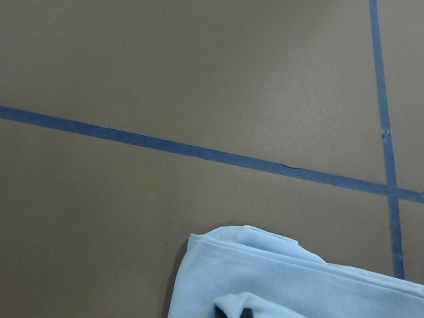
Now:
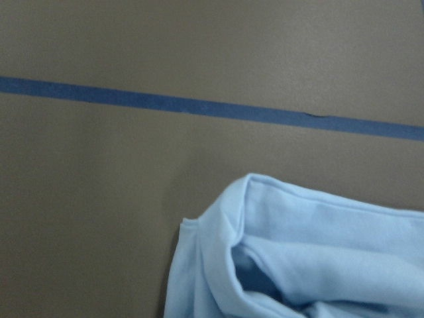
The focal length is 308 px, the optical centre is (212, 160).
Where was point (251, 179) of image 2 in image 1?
moved
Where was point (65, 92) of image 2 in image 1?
[109, 134]
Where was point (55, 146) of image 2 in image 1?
[100, 174]
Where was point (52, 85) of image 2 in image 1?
[100, 128]
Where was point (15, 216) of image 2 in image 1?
[67, 223]
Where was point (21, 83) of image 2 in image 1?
[77, 125]
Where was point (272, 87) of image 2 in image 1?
[260, 143]
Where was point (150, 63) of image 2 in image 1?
[172, 117]
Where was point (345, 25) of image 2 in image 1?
[317, 100]
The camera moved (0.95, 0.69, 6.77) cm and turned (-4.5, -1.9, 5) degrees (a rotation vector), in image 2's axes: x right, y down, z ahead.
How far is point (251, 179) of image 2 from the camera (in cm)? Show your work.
Same point in image 1: it moved, so can't triangulate
Depth by eye ≈ 16.9 cm
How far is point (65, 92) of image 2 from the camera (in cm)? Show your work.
Same point in image 1: (109, 134)
Lens distortion: small
Without the rotation = (109, 134) rotated by (4.5, 1.9, -5) degrees = (116, 119)
Shift in x = 116 − 65 = 51 px
Pixels from centre = 116 − 212 = -96 px
Depth = (focal length × move right − pixels from centre × move ahead) ÷ shift = (308 × 0.95 − (-96) × 6.77) ÷ 51 = (292.6 − (-649.92)) ÷ 51 = 942.52 ÷ 51 = 18.5 cm
